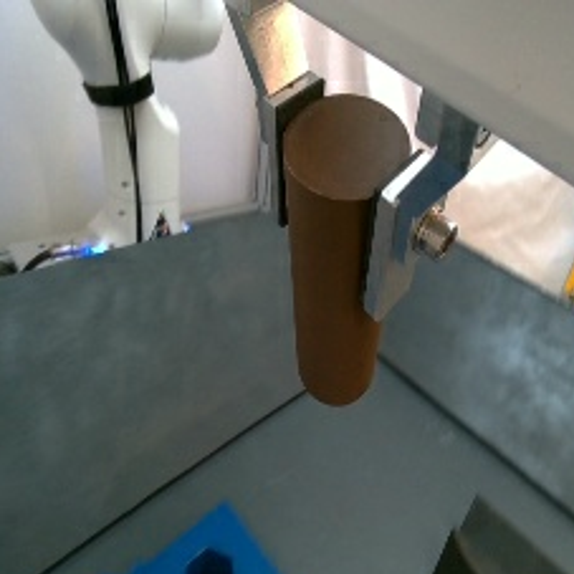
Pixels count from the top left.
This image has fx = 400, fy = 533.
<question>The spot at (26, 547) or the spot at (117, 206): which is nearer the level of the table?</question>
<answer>spot at (26, 547)</answer>
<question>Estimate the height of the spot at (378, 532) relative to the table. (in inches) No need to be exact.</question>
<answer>0</answer>
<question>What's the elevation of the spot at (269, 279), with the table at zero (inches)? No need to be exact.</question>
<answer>4</answer>
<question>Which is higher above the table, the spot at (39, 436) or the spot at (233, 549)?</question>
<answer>spot at (39, 436)</answer>
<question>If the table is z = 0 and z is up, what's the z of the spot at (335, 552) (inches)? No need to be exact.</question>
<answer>0</answer>
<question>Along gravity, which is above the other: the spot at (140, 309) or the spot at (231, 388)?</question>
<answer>spot at (140, 309)</answer>
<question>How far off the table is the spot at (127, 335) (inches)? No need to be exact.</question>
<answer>4</answer>
